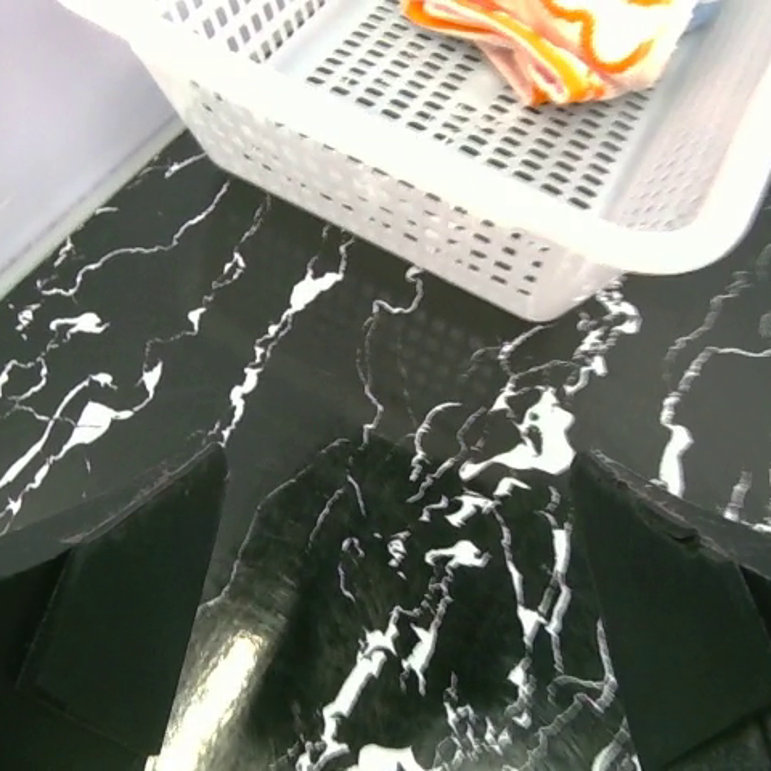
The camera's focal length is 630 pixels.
Need to know: does aligning with the towel at (561, 52) require a leftward move of the jaws? (Y/N)

N

if the hand moves 20 centimeters straight ahead, does it still fall short of the white perforated basket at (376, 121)
(Y/N)

N

Question for the scene: gripper goes 10 centimeters ahead in its facing direction — is the towel at (561, 52) still beyond it? (Y/N)

Y

How far must I translate sideways so my jaws align with the white perforated basket? Report lengths in cm.

Measured sideways from the fingers, the position of the white perforated basket is 0.8 centimeters to the left.

